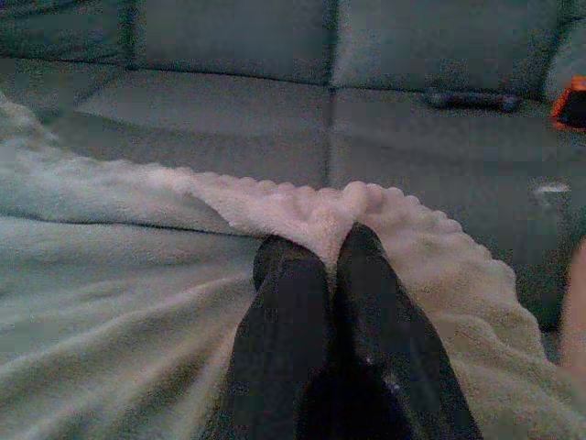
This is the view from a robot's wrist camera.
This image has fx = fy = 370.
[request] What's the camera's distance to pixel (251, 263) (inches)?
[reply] Its depth is about 4.1 inches.
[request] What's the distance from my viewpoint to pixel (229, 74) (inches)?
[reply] Approximately 37.9 inches.
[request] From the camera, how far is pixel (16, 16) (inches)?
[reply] Approximately 36.1 inches.
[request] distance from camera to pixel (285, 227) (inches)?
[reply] About 3.6 inches from the camera.
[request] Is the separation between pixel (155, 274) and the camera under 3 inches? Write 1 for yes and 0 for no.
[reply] 0
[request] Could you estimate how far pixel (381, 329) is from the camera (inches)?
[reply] It's 2.4 inches away.
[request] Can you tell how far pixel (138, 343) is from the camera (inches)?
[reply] Looks like 3.2 inches.
